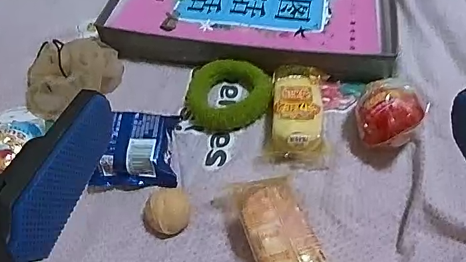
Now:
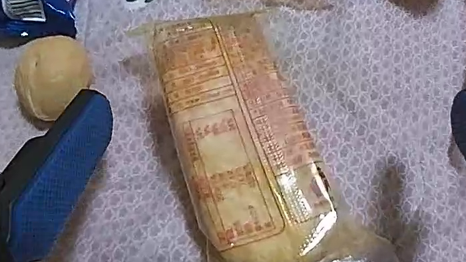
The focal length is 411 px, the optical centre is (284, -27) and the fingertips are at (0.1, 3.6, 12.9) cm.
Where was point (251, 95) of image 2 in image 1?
[286, 218]
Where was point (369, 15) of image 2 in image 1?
[350, 171]
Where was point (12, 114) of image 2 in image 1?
[140, 231]
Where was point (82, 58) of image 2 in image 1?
[187, 200]
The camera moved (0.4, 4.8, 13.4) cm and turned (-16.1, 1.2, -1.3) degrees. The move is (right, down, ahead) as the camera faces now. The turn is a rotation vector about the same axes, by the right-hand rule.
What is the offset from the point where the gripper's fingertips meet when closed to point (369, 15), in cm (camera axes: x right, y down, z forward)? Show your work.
Match in image 1: (350, 171)
Lens distortion: too large to triangulate
Estimated depth ≈ 17.4 cm
Right of the camera = (x − centre x) × depth / focal length = (369 − 284) × 17.4 / 411 = 3.6 cm
Down from the camera = (y − centre y) × depth / focal length = (15 − (-27)) × 17.4 / 411 = 1.8 cm
Offset = (right, down, depth) − fingertips = (3.6, 1.8, 17.4) − (0.1, 3.6, 12.9) = (3.5, -1.8, 4.5) cm
Between the fingers? no
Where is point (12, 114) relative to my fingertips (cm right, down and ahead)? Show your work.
Match in image 1: (140, 231)
Lens distortion: too large to triangulate
Estimated depth ≈ 13.4 cm
Right of the camera ≈ -11.1 cm
Down from the camera ≈ 5.8 cm
Offset = (right, down, depth) − fingertips = (-11.1, 5.8, 13.4) − (0.1, 3.6, 12.9) = (-11.2, 2.2, 0.5) cm
Between the fingers? no
